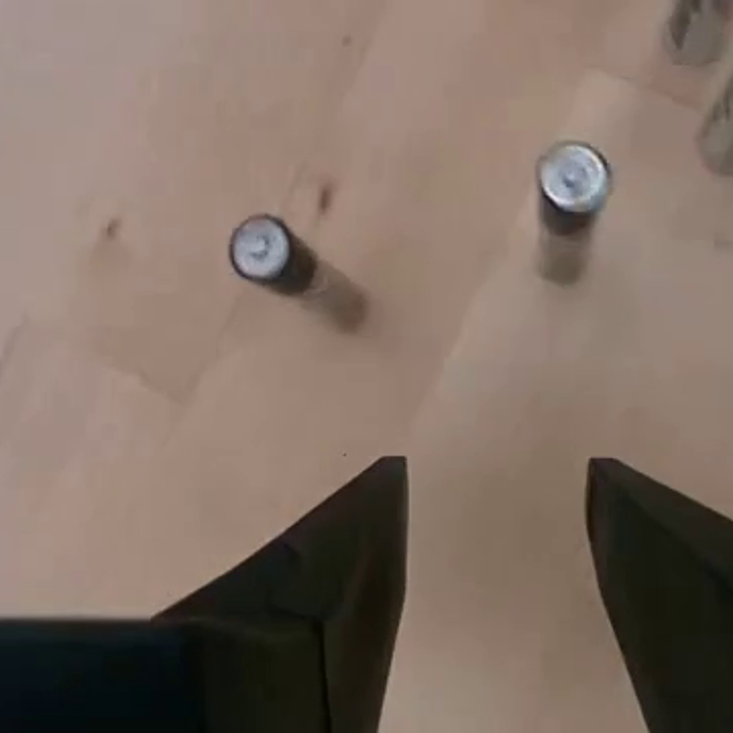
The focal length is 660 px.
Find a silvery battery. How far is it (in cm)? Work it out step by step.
Location: (681, 33)
Endpoints: (664, 33), (727, 33)
Size in pixels = 727 - 664 = 63 px
Real size ≈ 1.3 cm
Distance = focal length * real size / size in pixels = 660 * 1.3 / 63 = 13.6 cm
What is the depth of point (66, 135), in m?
0.159
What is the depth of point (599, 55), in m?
0.143
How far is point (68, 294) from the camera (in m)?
0.154
